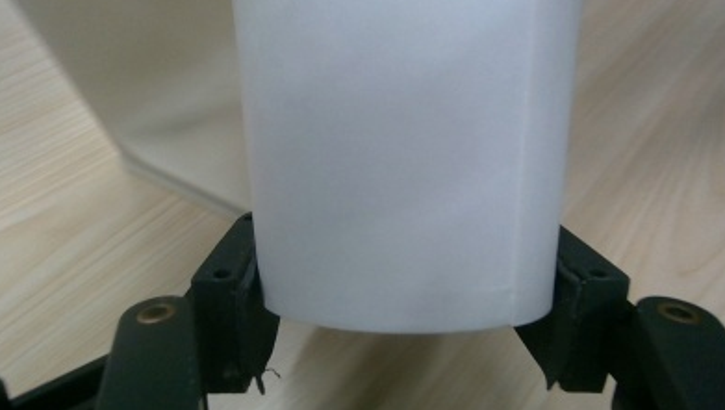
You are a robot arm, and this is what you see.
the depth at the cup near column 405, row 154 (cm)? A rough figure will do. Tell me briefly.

The depth is 6 cm.

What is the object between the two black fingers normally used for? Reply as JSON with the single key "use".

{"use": "holding drinks"}

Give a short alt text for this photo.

Black gripper holding a white paper cup

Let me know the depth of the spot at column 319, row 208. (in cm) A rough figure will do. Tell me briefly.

Depth: 6 cm.

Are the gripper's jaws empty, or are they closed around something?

Closed around something

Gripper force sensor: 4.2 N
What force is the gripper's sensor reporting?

The gripper's force sensor reports 4.2 N.

